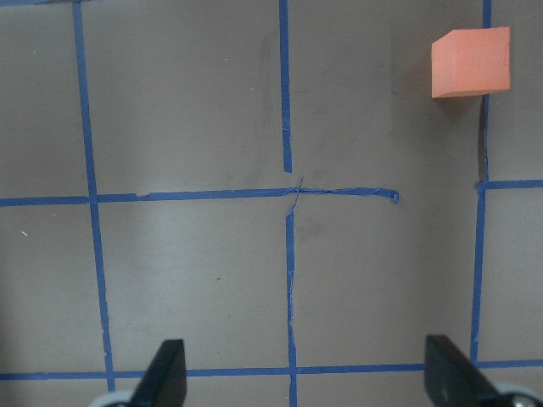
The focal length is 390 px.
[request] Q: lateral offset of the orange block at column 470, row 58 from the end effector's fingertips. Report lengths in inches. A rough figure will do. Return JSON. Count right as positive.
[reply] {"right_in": 7}
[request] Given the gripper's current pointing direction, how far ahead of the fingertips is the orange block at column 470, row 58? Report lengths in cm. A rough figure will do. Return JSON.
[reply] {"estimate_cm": 26}
